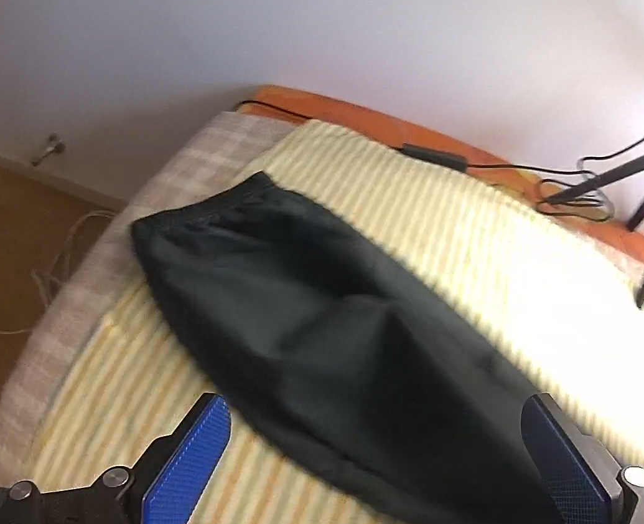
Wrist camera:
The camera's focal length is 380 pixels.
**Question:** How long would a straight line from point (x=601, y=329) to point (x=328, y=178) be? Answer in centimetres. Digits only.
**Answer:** 25.7

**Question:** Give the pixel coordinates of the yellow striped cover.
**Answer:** (x=483, y=262)

